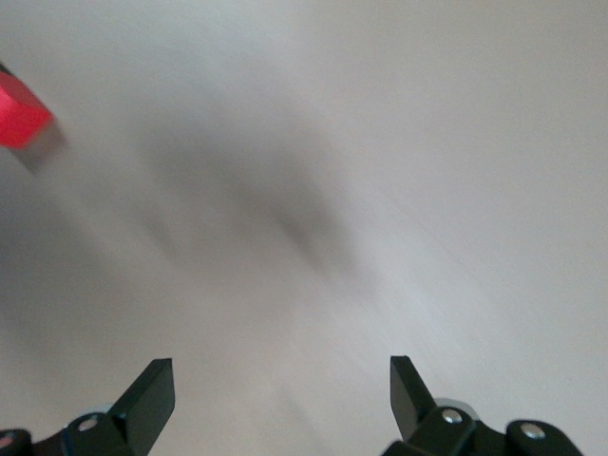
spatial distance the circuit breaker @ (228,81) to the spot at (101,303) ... can't see any circuit breaker
